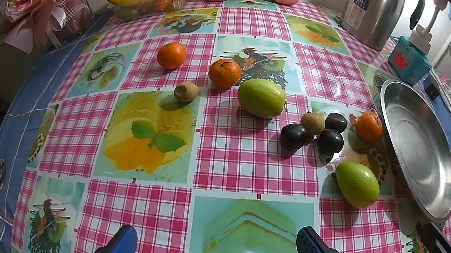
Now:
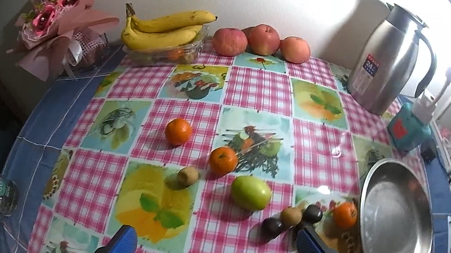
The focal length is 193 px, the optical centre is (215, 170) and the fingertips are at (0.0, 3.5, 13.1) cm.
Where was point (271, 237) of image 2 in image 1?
[295, 147]
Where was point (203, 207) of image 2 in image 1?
[208, 123]
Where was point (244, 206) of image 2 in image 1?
[256, 114]
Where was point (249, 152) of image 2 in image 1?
[252, 68]
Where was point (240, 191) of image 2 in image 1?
[250, 92]
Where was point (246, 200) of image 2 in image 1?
[258, 103]
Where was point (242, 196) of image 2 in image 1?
[253, 97]
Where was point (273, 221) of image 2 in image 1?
[293, 126]
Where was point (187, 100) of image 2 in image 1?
[178, 34]
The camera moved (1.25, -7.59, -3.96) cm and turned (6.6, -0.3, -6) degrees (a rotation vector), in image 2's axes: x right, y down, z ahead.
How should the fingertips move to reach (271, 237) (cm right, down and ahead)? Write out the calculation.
Match in image 1: (295, 147)
Lens distortion: too large to triangulate
Estimated depth ≈ 21.6 cm
Right of the camera ≈ 6.8 cm
Down from the camera ≈ 8.1 cm
Offset = (right, down, depth) - fingertips = (6.8, 8.1, 21.6) - (0.0, 3.5, 13.1) = (6.8, 4.6, 8.5) cm
Between the fingers? no
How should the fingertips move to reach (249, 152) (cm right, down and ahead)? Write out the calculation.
Match in image 1: (252, 68)
Lens distortion: too large to triangulate
Estimated depth ≈ 27.9 cm
Right of the camera ≈ 5.1 cm
Down from the camera ≈ -2.7 cm
Offset = (right, down, depth) - fingertips = (5.1, -2.7, 27.9) - (0.0, 3.5, 13.1) = (5.1, -6.2, 14.8) cm
Between the fingers? no
